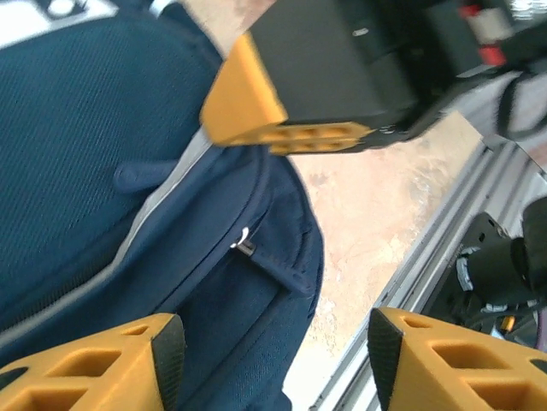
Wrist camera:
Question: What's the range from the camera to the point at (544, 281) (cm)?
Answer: The camera is 27.7 cm from the point at (544, 281).

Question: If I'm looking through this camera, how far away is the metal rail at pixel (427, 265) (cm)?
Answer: It's roughly 36.5 cm from the lens.

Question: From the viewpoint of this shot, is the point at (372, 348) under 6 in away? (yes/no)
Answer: Yes.

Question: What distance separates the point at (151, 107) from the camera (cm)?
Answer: The camera is 17.1 cm from the point at (151, 107).

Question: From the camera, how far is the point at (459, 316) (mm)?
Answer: That's 338 mm.

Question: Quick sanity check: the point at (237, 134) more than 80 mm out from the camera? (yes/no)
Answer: Yes.

